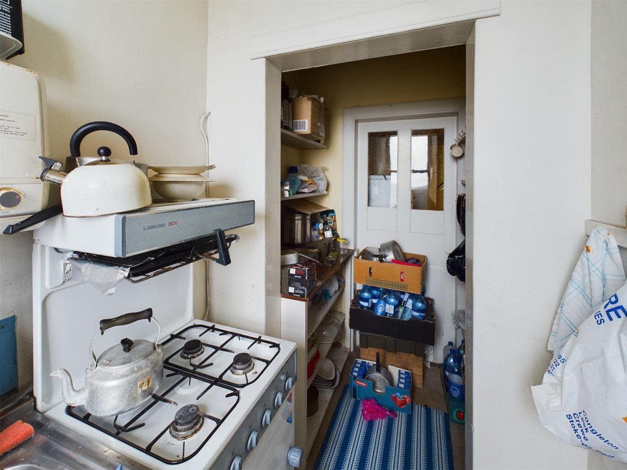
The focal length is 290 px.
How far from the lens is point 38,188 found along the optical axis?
0.65 m

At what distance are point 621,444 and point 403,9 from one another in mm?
1363

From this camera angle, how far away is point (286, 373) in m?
1.08

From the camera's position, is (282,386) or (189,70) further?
(189,70)

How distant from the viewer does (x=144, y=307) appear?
43.0 inches

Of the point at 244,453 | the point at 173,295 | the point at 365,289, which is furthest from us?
the point at 365,289

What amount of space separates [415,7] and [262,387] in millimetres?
1373

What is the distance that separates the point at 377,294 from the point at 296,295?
32.9 inches

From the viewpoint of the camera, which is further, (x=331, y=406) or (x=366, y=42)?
(x=331, y=406)

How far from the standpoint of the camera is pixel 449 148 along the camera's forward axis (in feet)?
7.22

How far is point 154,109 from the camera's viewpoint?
1141 millimetres

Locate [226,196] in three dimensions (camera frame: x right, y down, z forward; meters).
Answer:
(-0.41, -0.18, 1.38)

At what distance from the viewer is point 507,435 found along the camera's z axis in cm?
102

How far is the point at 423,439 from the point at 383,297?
2.79 ft

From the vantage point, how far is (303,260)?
1.69 m

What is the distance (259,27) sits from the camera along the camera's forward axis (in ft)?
4.13

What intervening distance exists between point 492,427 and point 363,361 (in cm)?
124

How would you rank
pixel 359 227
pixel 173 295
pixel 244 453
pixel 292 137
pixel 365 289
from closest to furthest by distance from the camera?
1. pixel 244 453
2. pixel 173 295
3. pixel 292 137
4. pixel 365 289
5. pixel 359 227

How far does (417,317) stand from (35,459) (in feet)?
6.01

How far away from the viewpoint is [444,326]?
2.33 metres

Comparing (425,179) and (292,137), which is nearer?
(292,137)

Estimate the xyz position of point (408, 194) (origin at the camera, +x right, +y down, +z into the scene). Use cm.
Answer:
(76, -33, 233)

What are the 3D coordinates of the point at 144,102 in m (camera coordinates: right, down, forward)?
(-0.64, -0.50, 1.10)
